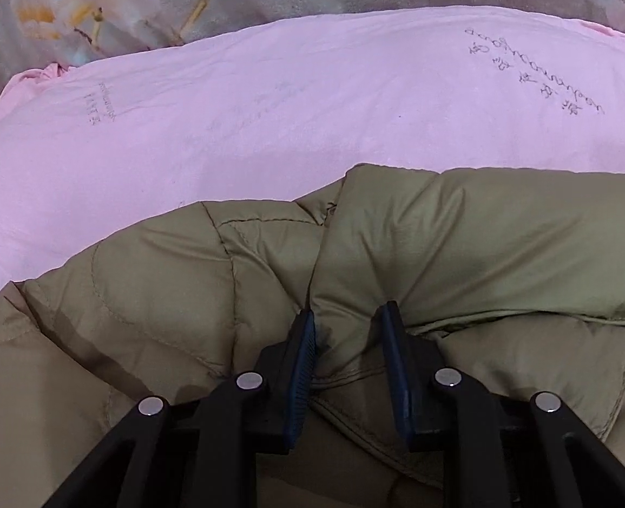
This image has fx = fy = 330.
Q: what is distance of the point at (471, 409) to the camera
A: 6.1 centimeters
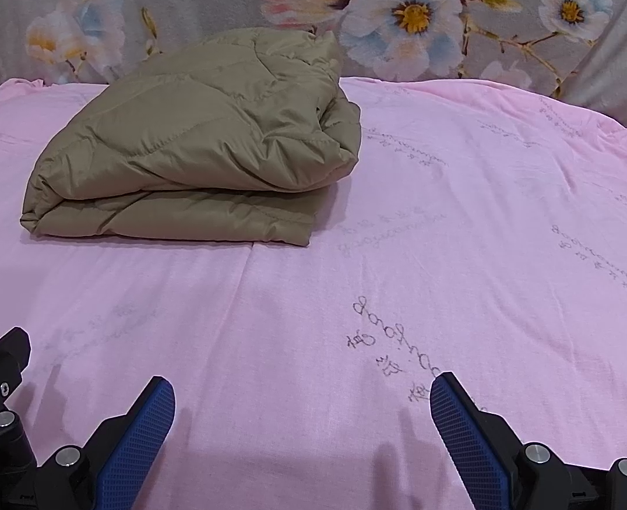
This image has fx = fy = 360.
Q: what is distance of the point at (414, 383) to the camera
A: 15.3 centimeters
